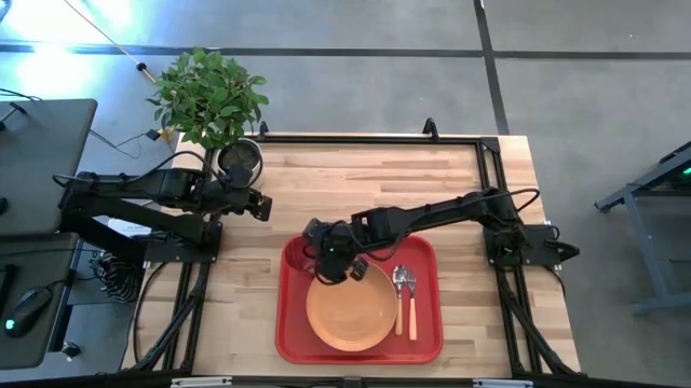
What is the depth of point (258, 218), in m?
0.772
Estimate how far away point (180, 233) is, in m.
0.882
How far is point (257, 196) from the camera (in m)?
0.778
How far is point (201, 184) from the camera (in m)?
0.692
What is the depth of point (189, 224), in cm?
90.7
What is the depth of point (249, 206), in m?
0.795
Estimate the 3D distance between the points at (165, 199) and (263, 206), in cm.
19.6
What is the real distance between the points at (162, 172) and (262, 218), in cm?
22.1
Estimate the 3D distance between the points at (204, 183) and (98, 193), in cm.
20.6
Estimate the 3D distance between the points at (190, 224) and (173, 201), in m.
0.270
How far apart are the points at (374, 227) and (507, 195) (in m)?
0.287
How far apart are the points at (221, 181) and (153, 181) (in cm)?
13.5
